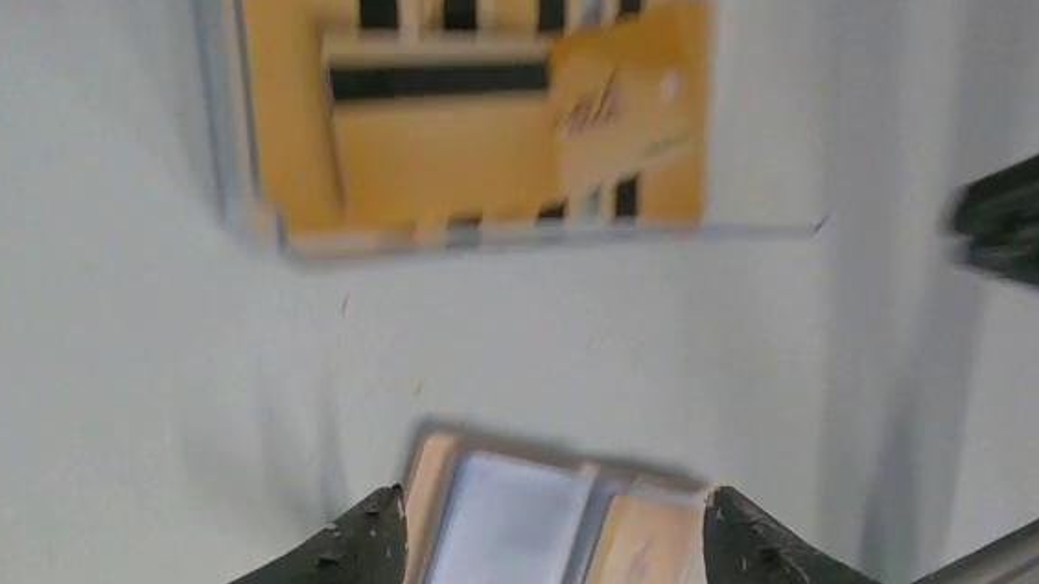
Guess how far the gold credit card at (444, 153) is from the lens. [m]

0.251 m.

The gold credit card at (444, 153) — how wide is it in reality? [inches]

Something like 2.2 in.

